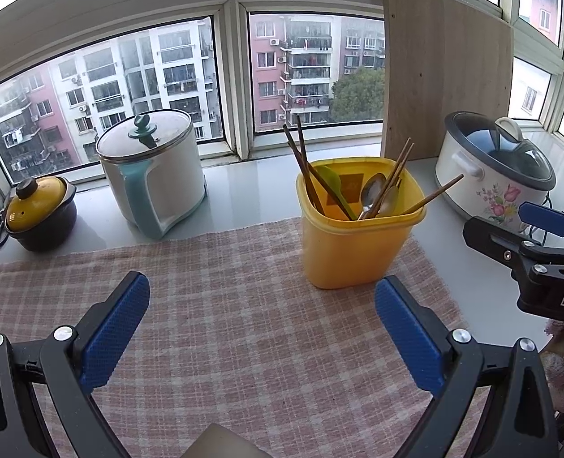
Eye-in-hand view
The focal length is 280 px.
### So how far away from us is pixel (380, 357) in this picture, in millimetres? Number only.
301

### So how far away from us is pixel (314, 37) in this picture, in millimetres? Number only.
487

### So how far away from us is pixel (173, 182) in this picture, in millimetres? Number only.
394

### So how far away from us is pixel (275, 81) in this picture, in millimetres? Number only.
541

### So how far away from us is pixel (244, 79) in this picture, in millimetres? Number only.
479

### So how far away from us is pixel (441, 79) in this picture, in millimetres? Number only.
497

